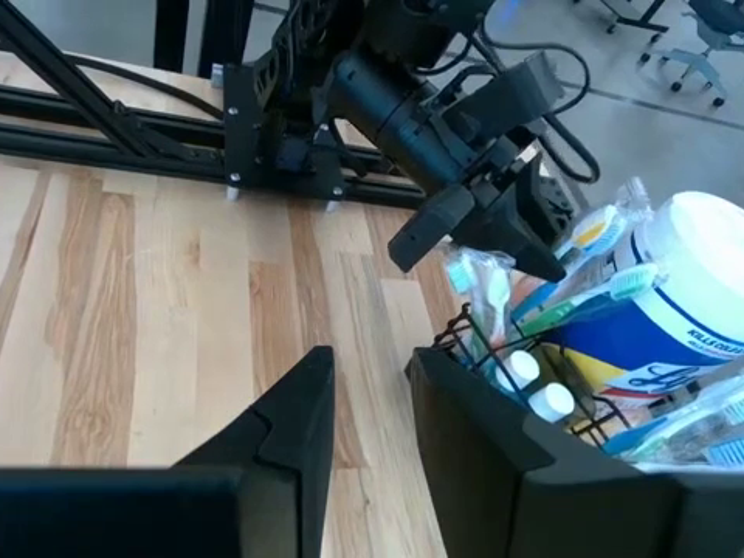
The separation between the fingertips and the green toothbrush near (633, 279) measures 284 millimetres.
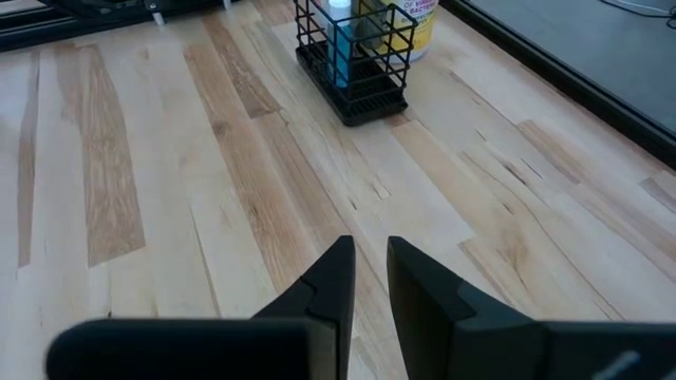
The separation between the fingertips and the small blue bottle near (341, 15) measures 296 millimetres.
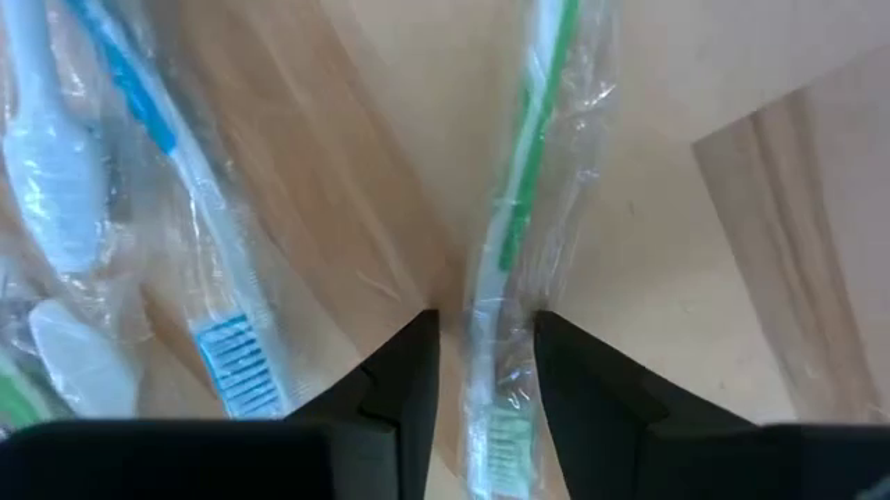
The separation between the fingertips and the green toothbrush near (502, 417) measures 28 millimetres.
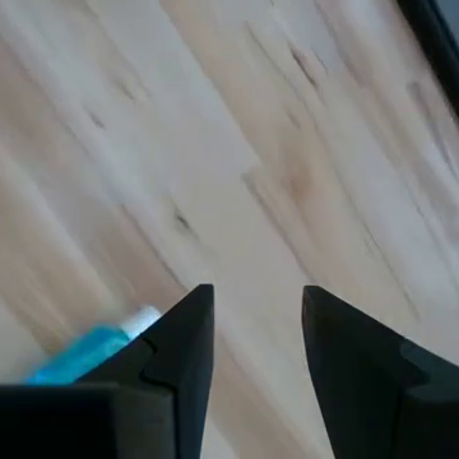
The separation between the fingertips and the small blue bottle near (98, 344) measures 123 millimetres.
